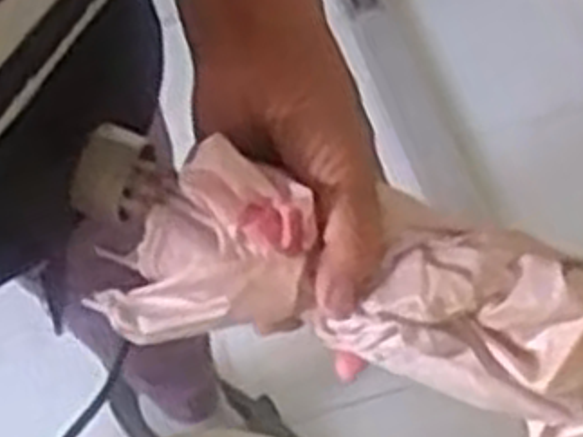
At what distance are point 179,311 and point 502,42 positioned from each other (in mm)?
1438

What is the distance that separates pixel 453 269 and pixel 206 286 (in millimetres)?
103

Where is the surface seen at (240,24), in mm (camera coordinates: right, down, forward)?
(-21, -79, 543)

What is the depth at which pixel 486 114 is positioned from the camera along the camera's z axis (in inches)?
75.60

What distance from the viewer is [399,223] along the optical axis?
53.9 cm

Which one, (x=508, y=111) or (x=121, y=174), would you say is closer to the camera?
(x=121, y=174)

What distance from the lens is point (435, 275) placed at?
0.515 m

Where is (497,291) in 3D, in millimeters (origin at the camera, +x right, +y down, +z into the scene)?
(81, 29, 520)

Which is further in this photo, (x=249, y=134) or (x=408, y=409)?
(x=408, y=409)

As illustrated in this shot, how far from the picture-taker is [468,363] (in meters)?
0.533

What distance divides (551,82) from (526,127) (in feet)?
0.235

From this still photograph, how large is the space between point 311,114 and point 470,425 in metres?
0.946

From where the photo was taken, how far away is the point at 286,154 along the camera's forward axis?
1.783 feet

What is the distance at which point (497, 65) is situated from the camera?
191.7 cm

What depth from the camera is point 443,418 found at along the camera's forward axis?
56.18 inches

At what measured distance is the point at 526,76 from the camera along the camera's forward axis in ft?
6.203

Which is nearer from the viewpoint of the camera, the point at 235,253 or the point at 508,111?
the point at 235,253

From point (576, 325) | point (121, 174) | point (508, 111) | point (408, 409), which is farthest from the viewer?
point (508, 111)

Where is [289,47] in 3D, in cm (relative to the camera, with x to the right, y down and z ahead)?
(-0.1, -6.9, 54.4)

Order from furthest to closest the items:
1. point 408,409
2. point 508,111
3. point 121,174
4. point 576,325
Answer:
point 508,111 > point 408,409 > point 121,174 > point 576,325

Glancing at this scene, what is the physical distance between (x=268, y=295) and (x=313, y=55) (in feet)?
0.329

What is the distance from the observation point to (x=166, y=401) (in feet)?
4.315

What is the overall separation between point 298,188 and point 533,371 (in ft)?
0.386
